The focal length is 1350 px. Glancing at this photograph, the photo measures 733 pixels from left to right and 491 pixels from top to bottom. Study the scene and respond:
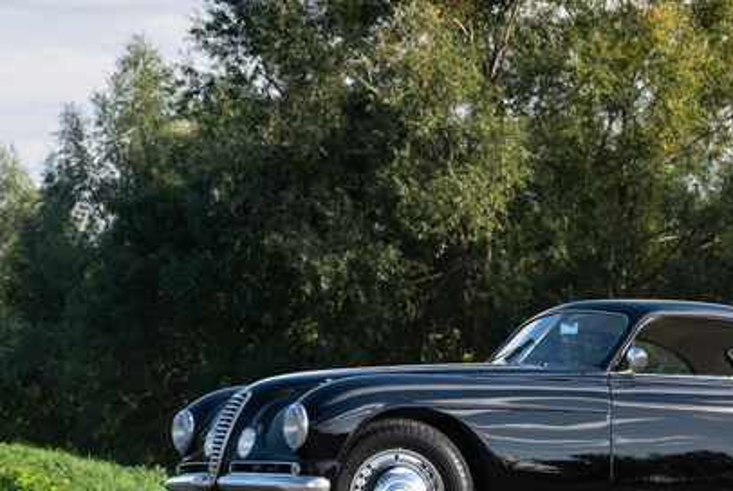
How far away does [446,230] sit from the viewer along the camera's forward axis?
29866 millimetres

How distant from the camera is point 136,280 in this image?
40482 mm

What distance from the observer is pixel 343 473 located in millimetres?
7454

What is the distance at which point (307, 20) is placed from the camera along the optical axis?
33.6 m

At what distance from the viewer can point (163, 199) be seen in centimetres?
4032

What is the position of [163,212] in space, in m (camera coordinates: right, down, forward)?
(-6.06, -1.00, 40.52)

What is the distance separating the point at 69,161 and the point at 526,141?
2416 cm

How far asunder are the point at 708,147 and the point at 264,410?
25928mm

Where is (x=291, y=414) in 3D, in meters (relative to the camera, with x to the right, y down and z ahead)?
(-0.42, 0.94, 7.55)

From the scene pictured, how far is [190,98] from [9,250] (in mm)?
18993

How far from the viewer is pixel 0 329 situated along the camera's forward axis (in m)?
51.9

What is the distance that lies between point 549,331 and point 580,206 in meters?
24.1

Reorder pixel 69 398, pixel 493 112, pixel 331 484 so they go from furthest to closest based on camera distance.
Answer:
pixel 69 398 > pixel 493 112 > pixel 331 484

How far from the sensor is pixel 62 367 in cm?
4386

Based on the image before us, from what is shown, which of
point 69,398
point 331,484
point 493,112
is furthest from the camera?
point 69,398

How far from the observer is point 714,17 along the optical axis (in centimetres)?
3544

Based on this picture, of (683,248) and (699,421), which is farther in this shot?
(683,248)

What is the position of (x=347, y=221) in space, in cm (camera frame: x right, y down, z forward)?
(-43, -56, 3094)

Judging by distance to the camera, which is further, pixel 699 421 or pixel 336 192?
pixel 336 192

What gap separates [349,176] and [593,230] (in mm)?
5926

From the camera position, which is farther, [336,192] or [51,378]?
[51,378]

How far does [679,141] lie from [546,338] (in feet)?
77.9

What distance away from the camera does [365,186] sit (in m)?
31.7
